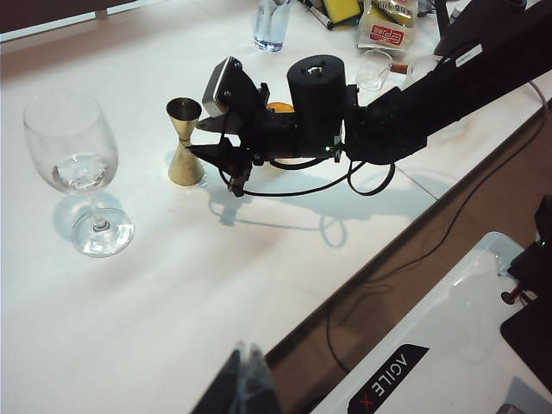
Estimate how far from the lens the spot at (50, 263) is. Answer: 48 centimeters
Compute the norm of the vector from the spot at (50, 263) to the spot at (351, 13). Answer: 80 centimeters
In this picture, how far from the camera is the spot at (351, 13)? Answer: 91 centimeters
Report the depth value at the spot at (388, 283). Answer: 137 centimeters
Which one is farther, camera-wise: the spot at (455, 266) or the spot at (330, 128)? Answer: The spot at (455, 266)
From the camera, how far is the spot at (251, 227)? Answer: 56 centimeters
